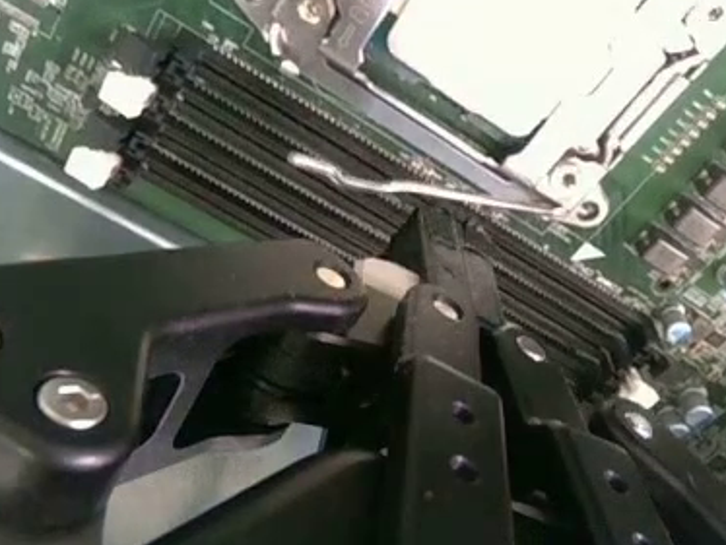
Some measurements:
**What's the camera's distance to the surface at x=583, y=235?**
around 0.194m

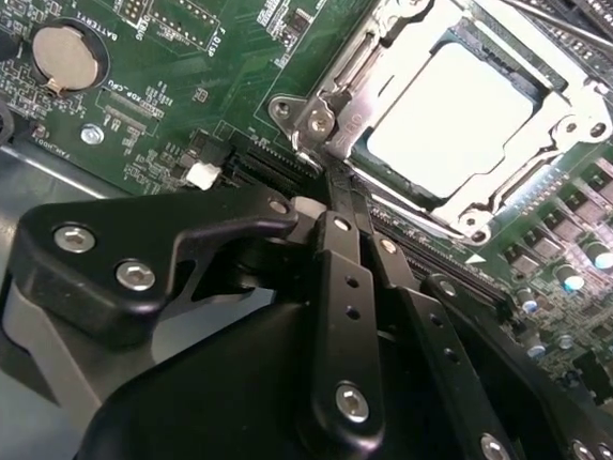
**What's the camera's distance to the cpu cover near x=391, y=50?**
around 0.126m

